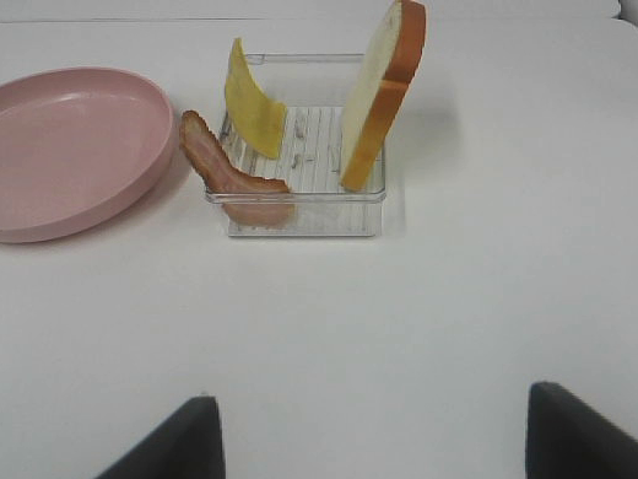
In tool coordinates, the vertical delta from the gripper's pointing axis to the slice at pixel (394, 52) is 6.3cm up.
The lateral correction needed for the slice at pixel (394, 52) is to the right.
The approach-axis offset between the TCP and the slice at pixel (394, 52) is 32.4cm.
